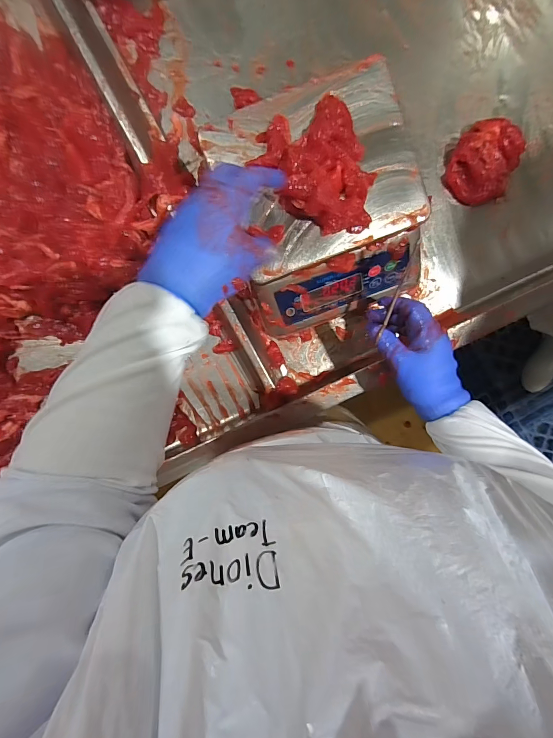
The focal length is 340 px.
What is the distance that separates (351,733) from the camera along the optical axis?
0.126 metres

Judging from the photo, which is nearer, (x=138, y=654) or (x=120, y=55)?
(x=138, y=654)

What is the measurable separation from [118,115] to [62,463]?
0.453 meters

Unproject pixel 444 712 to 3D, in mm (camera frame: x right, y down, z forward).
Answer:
(62, 126, 126)

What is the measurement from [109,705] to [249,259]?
0.962 feet

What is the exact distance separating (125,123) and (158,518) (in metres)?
0.496

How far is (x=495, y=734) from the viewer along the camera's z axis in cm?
12.7

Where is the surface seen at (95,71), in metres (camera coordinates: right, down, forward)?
(-0.234, -0.384, 0.445)

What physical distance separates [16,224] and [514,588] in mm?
642

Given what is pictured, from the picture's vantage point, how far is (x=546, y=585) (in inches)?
7.15

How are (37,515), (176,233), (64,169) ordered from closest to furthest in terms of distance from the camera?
(37,515) < (176,233) < (64,169)

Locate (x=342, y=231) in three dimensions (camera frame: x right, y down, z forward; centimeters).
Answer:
(7.7, -16.0, 40.0)

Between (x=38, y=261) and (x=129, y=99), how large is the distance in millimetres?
257

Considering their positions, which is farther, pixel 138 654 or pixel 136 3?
pixel 136 3

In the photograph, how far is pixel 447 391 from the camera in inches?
16.47

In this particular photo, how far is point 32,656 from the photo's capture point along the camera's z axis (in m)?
0.150

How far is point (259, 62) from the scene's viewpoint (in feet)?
1.632

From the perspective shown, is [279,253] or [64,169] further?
[64,169]

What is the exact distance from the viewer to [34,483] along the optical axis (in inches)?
9.45

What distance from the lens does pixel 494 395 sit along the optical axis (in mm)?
1199

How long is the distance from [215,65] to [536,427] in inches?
52.81

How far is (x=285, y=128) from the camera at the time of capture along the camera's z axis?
1.254ft

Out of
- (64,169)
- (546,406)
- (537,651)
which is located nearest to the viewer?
(537,651)
